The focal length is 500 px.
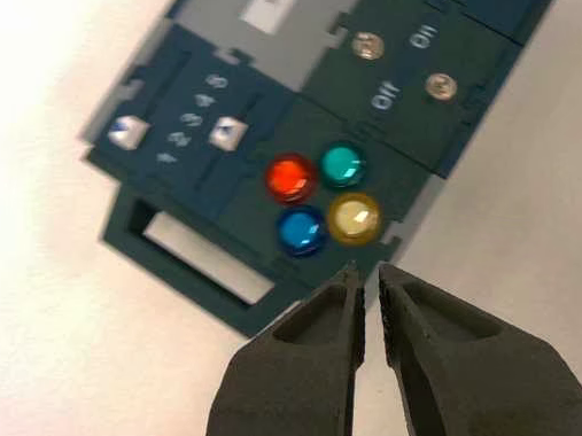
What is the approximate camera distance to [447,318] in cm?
9.6

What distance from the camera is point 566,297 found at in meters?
0.361

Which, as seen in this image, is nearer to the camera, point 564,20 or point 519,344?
point 519,344

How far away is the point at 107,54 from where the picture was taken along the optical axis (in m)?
0.440

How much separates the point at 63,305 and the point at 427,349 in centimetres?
40.1

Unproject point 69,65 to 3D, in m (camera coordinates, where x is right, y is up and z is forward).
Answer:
(-0.191, 0.133, 0.445)

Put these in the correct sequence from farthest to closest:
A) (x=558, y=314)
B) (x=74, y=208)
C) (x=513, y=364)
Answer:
(x=74, y=208) > (x=558, y=314) > (x=513, y=364)

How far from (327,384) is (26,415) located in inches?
16.86

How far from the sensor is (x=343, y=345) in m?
0.087

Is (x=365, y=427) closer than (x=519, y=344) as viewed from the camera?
No

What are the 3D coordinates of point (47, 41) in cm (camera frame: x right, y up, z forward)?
(-21.3, 15.6, 45.1)

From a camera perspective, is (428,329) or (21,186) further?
(21,186)

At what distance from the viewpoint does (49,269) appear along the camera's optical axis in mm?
430

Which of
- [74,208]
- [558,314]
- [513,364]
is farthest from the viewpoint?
[74,208]

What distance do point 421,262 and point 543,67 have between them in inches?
7.34

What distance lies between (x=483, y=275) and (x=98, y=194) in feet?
1.048

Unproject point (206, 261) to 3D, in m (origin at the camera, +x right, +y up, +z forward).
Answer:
(-0.066, -0.034, 0.407)

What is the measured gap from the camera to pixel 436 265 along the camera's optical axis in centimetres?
37.8

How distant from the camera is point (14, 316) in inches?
16.97

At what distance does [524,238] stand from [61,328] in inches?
14.79

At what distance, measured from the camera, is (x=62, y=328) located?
423 millimetres

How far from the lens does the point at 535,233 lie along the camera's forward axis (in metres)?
0.369

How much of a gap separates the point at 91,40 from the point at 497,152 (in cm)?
35.8
